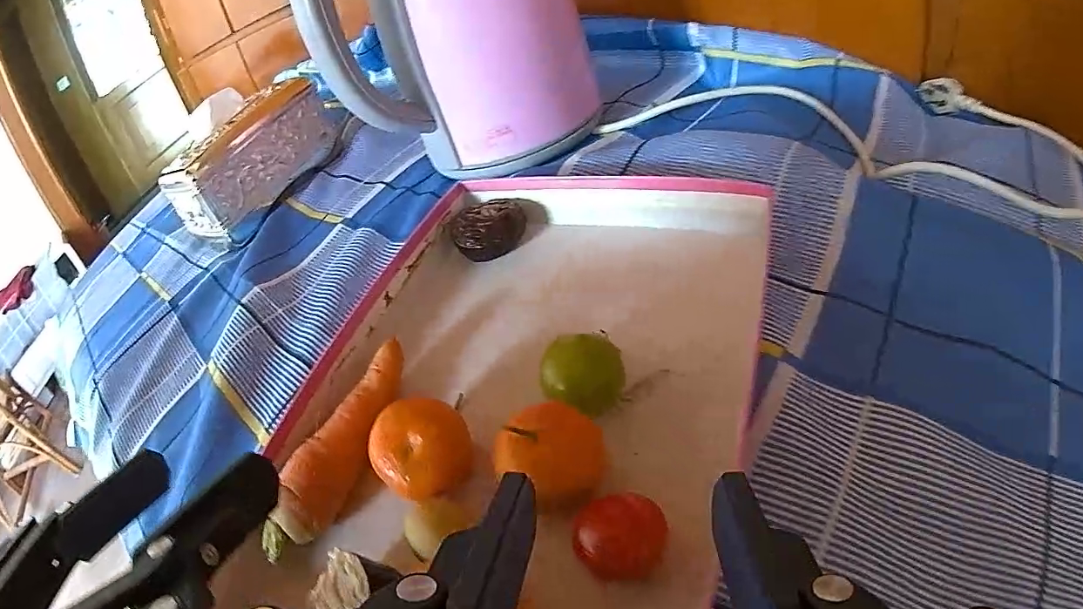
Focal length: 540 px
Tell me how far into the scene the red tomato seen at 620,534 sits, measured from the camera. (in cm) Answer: Estimated at 16.1 centimeters.
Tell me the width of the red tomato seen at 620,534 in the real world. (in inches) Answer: Probably around 1.2 inches.
